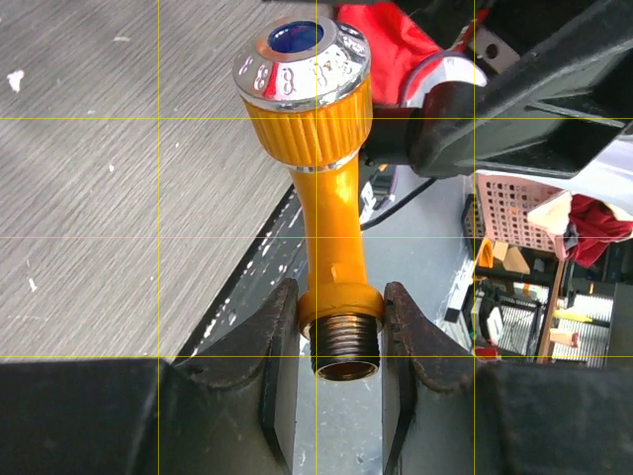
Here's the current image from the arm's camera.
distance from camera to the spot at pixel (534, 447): 3 centimetres.
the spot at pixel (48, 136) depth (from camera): 24 centimetres.
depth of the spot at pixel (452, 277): 83 centimetres.
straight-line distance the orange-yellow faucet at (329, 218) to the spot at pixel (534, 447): 11 centimetres.
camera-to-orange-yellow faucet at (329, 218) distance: 13 centimetres.
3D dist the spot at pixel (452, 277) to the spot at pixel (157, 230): 66 centimetres.
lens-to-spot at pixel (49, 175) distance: 24 centimetres.
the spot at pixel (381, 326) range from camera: 10 centimetres.
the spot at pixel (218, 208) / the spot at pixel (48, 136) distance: 12 centimetres.
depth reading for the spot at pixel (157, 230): 30 centimetres.
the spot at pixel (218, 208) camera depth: 34 centimetres.
